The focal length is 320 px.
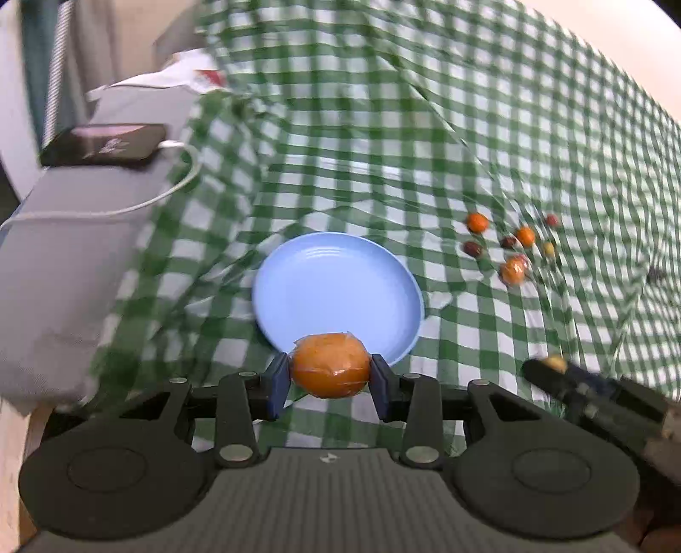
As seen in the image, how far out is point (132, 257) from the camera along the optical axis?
0.248m

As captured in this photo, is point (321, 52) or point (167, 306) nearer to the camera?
point (167, 306)

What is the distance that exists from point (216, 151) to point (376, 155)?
310mm

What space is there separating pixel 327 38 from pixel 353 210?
36.0cm

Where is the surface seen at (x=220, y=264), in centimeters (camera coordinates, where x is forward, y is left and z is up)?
(36.4, 13.2, 2.3)

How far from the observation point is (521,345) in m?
0.379

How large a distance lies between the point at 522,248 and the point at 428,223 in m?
0.188

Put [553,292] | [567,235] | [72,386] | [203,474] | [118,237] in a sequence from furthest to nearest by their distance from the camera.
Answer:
[567,235] → [553,292] → [118,237] → [72,386] → [203,474]

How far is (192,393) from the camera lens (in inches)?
3.49

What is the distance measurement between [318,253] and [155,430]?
357 millimetres

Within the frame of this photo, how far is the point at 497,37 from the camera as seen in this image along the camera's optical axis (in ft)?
1.500

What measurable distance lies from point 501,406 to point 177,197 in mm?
343

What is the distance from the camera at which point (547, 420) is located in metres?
0.064

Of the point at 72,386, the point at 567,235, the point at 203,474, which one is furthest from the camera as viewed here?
the point at 567,235

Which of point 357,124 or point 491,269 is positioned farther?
point 357,124

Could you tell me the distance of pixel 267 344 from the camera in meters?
0.329

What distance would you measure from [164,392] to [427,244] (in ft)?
1.455

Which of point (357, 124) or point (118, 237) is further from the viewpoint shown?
point (357, 124)

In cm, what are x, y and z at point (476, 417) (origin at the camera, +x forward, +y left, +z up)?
(7.6, -4.0, -3.7)

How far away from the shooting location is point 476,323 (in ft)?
1.276

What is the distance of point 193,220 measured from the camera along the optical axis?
0.325 meters

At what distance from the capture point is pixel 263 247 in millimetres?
398

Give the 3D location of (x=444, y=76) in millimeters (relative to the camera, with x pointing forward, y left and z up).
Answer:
(511, -231, 419)
